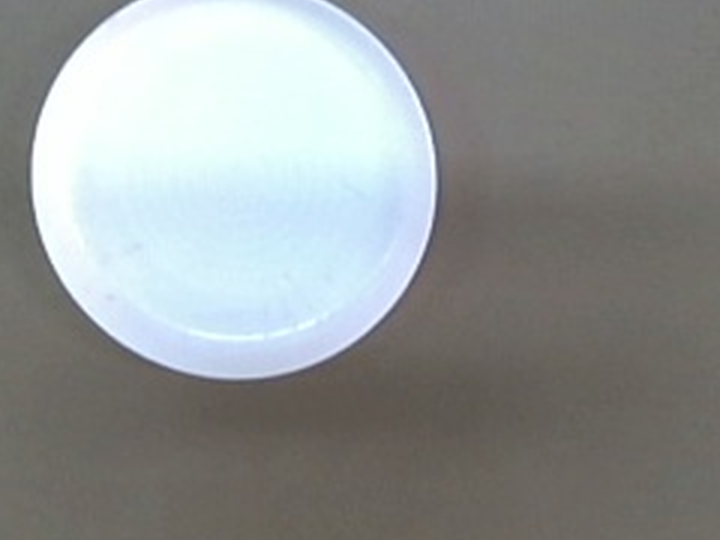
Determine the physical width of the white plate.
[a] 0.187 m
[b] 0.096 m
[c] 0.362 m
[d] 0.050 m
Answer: a
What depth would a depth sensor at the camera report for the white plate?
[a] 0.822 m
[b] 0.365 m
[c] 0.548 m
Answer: c
